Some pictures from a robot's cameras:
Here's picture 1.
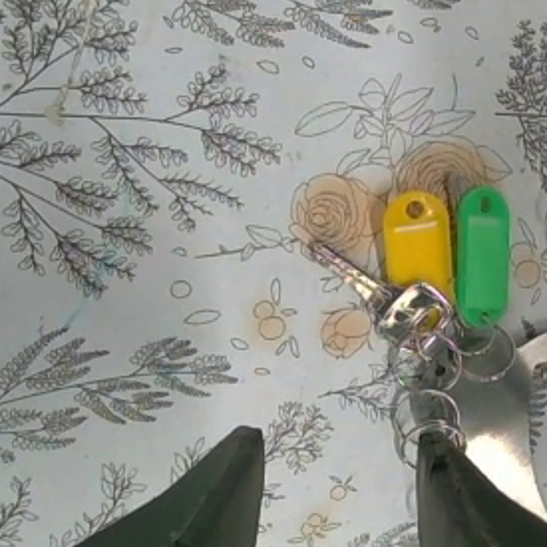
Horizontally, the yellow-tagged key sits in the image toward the right.
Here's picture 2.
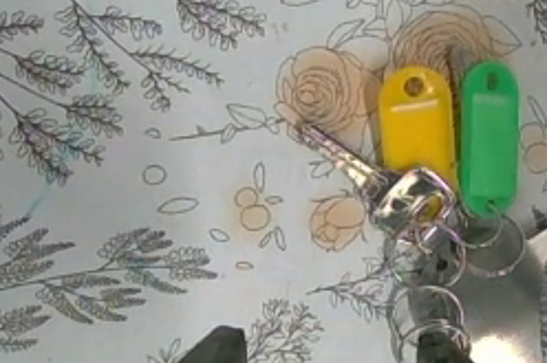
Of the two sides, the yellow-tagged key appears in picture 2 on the right.
